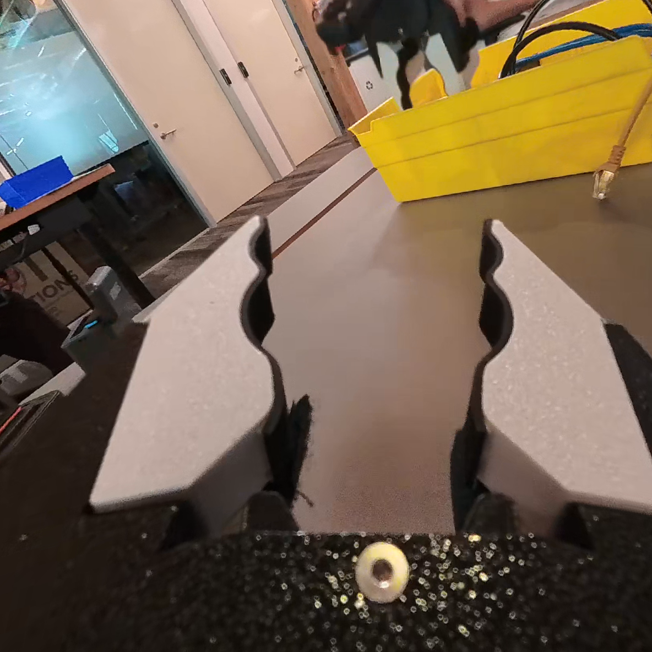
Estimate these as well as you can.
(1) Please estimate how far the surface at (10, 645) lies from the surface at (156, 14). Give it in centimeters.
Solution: The distance is about 491.0 cm.
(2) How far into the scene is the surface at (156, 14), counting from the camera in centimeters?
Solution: That's 380.3 cm.
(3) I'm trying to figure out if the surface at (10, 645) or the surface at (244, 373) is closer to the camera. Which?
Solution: The closer one is the surface at (10, 645).
